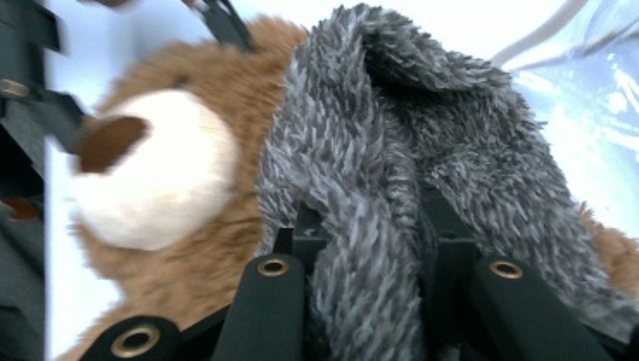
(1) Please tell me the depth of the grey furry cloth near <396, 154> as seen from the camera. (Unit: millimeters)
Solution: 91 millimeters
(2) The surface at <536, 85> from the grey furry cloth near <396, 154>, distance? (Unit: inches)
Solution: 9.3 inches
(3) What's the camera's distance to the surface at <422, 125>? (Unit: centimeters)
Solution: 11.4 centimeters
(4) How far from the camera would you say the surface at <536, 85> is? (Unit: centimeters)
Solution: 27.0 centimeters
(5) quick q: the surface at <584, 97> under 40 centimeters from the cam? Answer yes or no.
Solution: Yes
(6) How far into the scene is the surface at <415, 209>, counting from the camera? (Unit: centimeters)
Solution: 8.5 centimeters
